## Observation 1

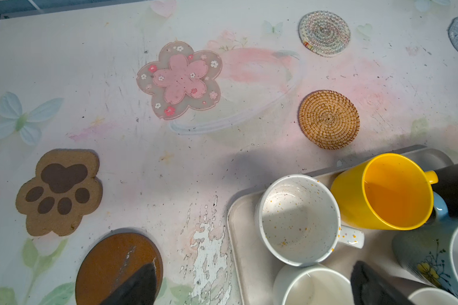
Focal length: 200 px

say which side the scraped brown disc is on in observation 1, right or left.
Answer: left
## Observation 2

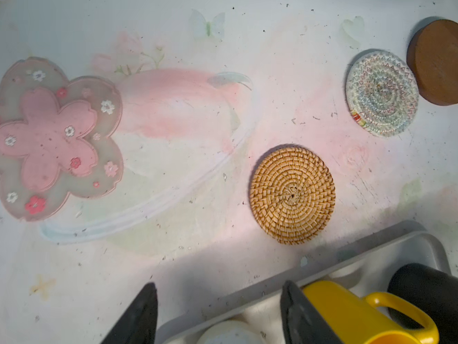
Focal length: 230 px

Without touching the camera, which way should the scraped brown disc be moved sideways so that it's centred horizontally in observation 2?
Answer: left
